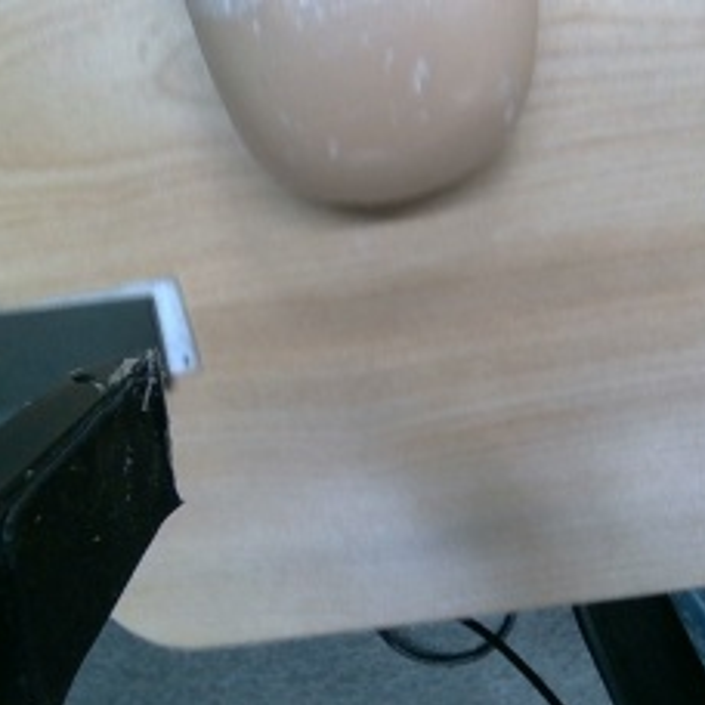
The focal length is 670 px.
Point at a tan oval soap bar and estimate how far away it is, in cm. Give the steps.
Pixel: (369, 85)
Edges: (224, 102), (521, 102)
Size in pixels = 521 - 224 = 297 px
True size ~ 4.9 cm
Depth = focal length * true size / size in pixels = 670 * 4.9 / 297 = 11.1 cm
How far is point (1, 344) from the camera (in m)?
0.139
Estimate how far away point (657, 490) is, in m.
0.143
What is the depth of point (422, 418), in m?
0.143
